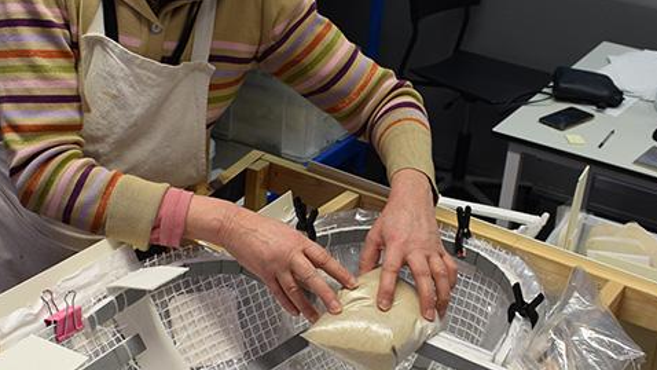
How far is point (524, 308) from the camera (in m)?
1.513
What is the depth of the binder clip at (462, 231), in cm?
163.8
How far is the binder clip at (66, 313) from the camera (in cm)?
138.2
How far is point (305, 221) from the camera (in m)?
1.624
